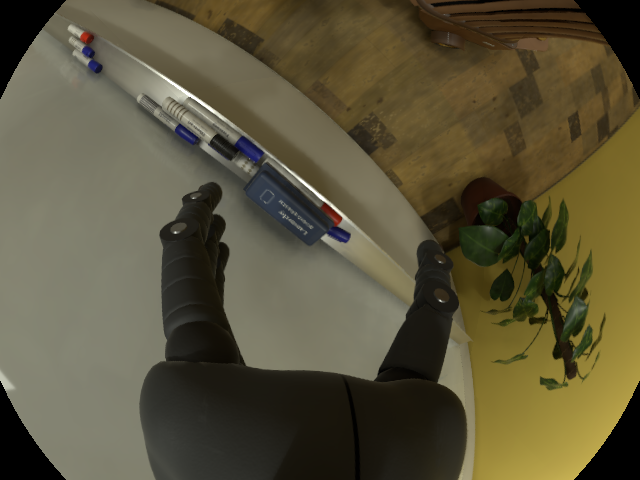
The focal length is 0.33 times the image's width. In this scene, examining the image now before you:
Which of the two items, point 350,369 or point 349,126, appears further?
point 349,126

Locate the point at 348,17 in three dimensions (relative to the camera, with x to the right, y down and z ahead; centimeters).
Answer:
(11.7, -91.4, 51.0)

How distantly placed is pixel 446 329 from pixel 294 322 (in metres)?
0.196

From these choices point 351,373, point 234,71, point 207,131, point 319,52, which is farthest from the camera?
point 319,52

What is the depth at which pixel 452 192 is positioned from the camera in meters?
1.028

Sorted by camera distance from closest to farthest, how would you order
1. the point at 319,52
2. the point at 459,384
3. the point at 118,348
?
the point at 118,348, the point at 459,384, the point at 319,52

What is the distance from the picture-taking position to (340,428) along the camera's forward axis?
0.022 meters

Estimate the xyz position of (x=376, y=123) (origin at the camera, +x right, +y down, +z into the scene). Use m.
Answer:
(0.263, -0.542, 0.853)

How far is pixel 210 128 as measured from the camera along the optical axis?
213mm

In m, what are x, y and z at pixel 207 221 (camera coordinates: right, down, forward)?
(-0.053, -0.009, 0.089)

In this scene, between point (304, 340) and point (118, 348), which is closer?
point (118, 348)

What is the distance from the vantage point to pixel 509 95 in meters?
0.556

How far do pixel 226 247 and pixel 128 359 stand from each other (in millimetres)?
131

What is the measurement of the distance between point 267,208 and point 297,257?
0.084 metres

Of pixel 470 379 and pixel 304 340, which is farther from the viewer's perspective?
pixel 470 379

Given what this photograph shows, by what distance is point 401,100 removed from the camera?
0.751 meters

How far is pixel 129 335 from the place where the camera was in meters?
0.108

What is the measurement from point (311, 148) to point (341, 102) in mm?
474

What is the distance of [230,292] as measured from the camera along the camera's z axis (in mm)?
200

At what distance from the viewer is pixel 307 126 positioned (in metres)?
0.607

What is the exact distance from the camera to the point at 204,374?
0.094ft

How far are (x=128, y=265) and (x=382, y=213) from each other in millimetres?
678

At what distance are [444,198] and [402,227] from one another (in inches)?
20.76
